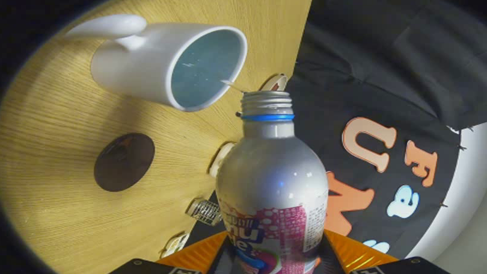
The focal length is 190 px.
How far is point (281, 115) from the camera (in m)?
0.098
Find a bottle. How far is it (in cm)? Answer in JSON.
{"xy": [273, 179], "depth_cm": 9.1}
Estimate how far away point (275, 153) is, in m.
0.096
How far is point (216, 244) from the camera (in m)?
0.114
